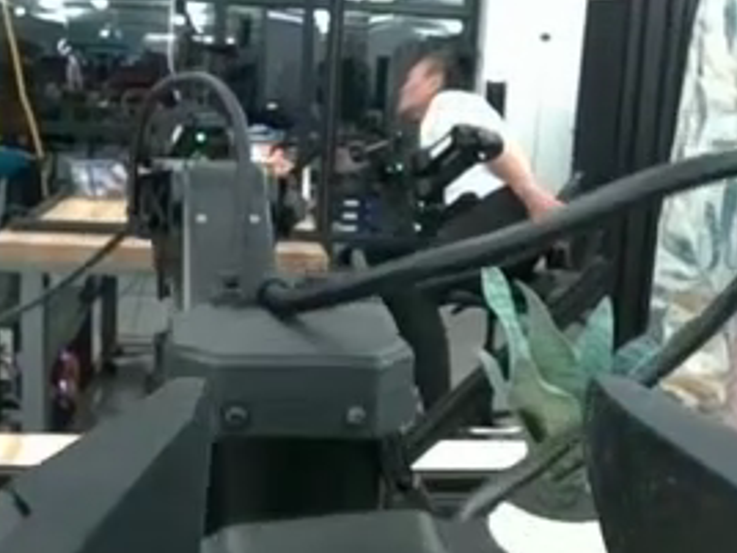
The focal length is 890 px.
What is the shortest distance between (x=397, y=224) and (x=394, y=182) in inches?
4.50

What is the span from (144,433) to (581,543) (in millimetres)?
625

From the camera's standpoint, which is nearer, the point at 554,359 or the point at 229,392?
the point at 229,392

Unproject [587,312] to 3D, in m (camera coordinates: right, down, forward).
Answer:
(0.169, 0.028, 0.706)

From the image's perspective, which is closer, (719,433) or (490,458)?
(719,433)

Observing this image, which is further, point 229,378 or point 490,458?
point 490,458

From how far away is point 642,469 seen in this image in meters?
0.092

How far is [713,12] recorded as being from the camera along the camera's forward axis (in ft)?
16.494

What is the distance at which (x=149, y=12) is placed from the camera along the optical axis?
182.09 inches

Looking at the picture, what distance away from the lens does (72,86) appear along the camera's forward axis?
4.584 metres

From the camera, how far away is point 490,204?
240.1 cm

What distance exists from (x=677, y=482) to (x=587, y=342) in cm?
59.0

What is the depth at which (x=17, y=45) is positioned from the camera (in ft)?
14.850

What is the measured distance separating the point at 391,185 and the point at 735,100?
3143mm

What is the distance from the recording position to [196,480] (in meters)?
0.097

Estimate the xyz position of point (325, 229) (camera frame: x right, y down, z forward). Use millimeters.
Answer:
(-104, -111, 2117)

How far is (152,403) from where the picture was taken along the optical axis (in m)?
0.096

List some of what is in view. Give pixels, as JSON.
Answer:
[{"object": "person", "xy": [463, 111]}]
